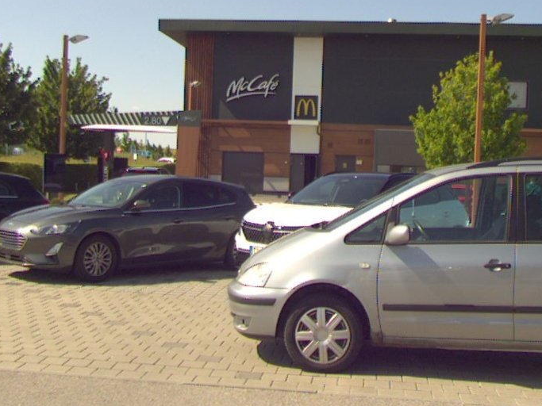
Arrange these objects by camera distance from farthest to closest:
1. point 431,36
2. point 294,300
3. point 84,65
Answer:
point 431,36 > point 84,65 > point 294,300

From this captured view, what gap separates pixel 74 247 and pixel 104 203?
1054mm

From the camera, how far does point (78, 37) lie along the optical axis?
26.9 metres

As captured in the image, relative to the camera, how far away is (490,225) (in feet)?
25.0

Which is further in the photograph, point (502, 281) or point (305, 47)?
point (305, 47)

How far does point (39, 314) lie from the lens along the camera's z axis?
8.10 metres

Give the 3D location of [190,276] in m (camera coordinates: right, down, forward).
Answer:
(-1.17, 1.02, 11.45)

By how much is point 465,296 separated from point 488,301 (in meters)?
0.19

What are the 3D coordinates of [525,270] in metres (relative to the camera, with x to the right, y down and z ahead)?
(1.97, 0.50, 6.12)

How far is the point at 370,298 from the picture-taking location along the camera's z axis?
6276mm

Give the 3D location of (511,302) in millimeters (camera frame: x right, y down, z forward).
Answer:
(1869, 745, 6164)

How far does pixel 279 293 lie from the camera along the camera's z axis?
6330 millimetres

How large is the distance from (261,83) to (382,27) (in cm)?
734

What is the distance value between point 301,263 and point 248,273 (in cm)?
53

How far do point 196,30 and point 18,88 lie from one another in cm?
1569

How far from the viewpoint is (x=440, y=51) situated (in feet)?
141

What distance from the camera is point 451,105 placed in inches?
910

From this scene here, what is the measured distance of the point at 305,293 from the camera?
666 centimetres

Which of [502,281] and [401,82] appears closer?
[502,281]

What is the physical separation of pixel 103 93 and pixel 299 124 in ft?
35.7

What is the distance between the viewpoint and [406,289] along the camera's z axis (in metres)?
6.22

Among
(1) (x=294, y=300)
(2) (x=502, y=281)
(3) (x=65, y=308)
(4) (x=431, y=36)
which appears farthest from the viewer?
(4) (x=431, y=36)

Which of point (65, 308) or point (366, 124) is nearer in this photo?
point (65, 308)
